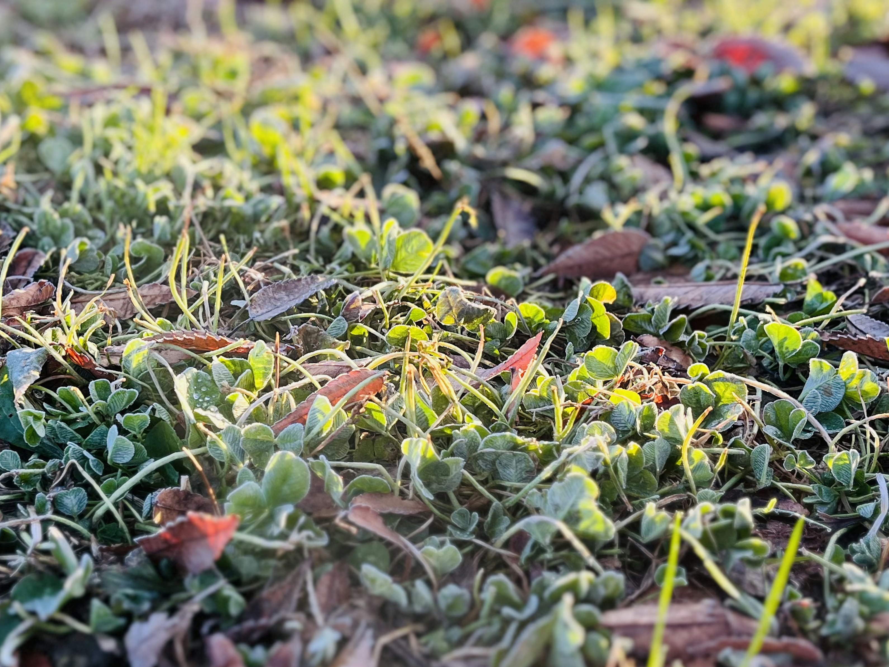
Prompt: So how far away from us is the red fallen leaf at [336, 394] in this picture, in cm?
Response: 39.8 centimetres

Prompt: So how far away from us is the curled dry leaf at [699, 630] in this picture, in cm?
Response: 35.4 centimetres

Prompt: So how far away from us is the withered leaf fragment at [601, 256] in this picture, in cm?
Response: 49.0 centimetres

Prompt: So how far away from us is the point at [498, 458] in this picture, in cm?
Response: 38.8 centimetres

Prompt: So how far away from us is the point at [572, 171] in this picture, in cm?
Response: 55.9 centimetres

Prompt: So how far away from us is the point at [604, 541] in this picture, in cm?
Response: 36.6 centimetres

